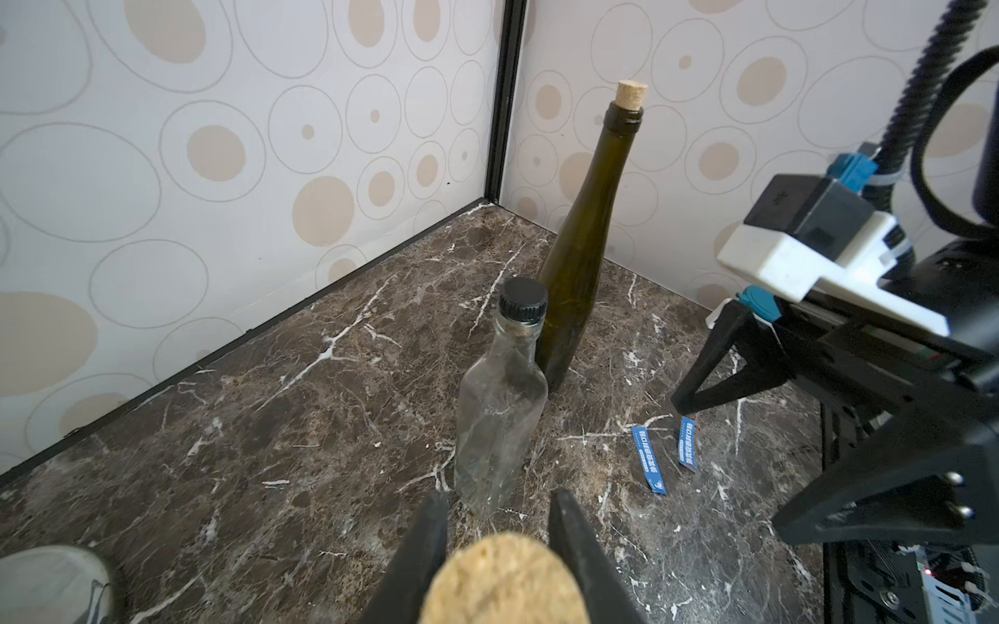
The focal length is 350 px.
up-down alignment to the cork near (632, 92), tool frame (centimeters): up 10.7
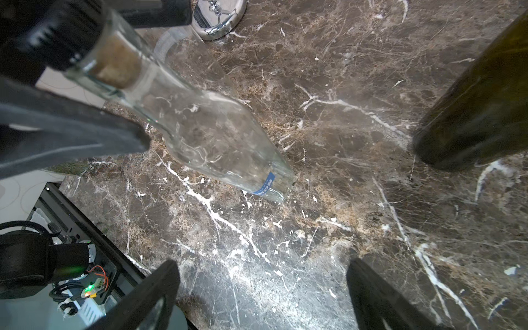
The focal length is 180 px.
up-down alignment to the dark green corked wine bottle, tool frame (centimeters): up 4.4
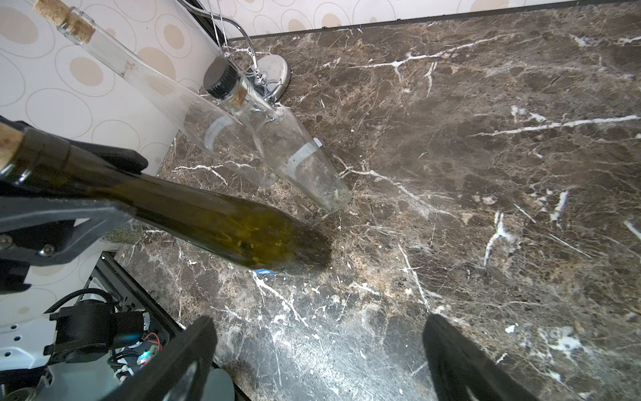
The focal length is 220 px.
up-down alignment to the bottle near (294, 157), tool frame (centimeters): up 1.6
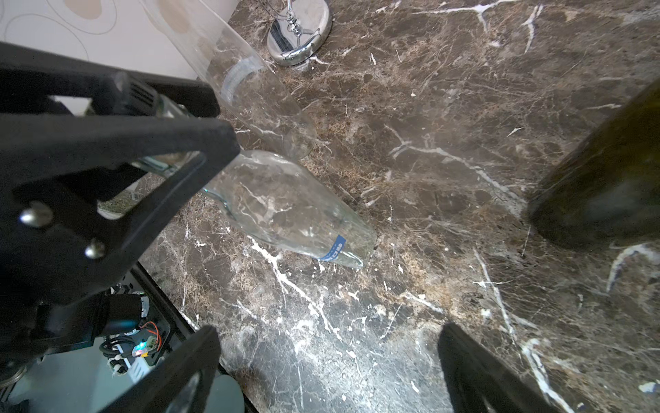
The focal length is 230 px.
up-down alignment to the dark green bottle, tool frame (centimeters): up 1.8
